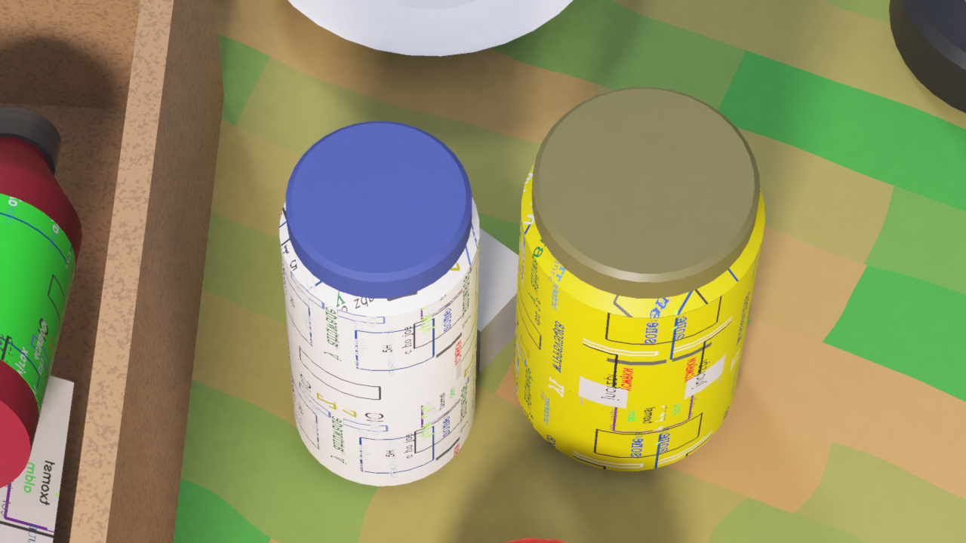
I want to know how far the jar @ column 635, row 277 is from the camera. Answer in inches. approximately 40.7 inches
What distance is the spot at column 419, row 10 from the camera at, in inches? approximately 49.0 inches
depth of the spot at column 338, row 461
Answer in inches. approximately 44.7 inches
